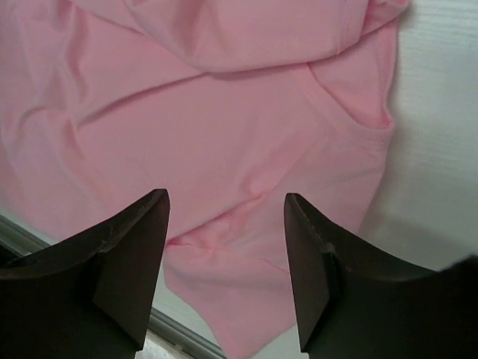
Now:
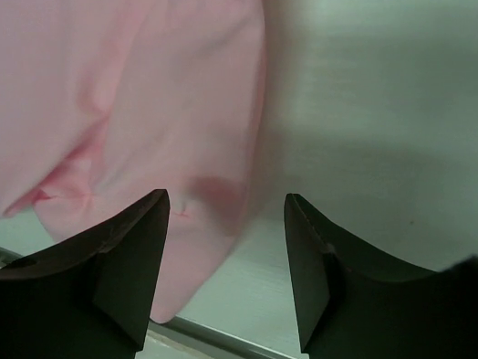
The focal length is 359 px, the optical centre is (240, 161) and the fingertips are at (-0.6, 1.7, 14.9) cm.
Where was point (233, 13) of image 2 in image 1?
[369, 164]
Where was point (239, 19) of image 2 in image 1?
[371, 168]
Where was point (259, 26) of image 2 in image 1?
[381, 173]
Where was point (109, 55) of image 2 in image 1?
[268, 164]
